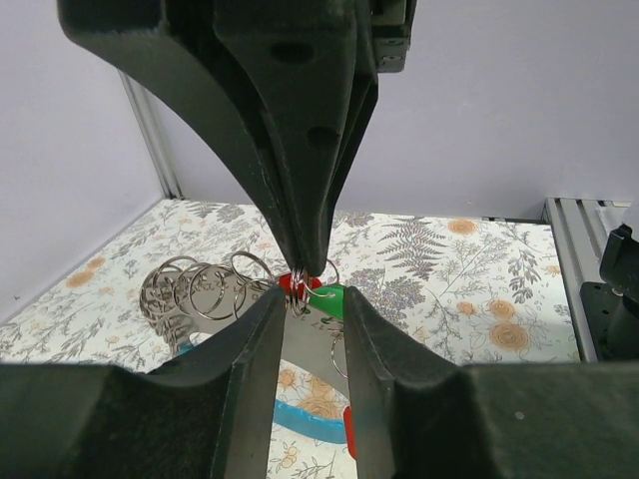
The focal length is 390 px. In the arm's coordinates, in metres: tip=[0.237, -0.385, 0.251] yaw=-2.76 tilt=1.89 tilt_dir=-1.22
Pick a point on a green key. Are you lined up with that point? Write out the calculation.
Green key: pixel (331, 301)
Going straight down, the gripper lands at: (312, 292)
Error right in the picture ≈ 0.006 m
Error up in the picture ≈ 0.009 m, ignoring height (the point only appears below the landing spot because of the viewpoint)
Picture right, in the arm's axes = (cos(yaw), sin(yaw)) = (cos(-2.76), sin(-2.76)) = (-0.928, -0.372)
Picture up, in the arm's axes = (-sin(yaw), cos(yaw)) = (0.372, -0.928)
Move = error right × picture right + error up × picture up = 0.006 × (-0.928, -0.372) + 0.009 × (0.372, -0.928) = (-0.002, -0.011) m
Goal = tip + move = (0.237, -0.385) + (-0.002, -0.011) = (0.235, -0.396) m
Length of the move = √((-0.002)² + (-0.011)²) = 0.011 m
Lined up (within 0.02 m)? 0.011 < 0.02, so yes
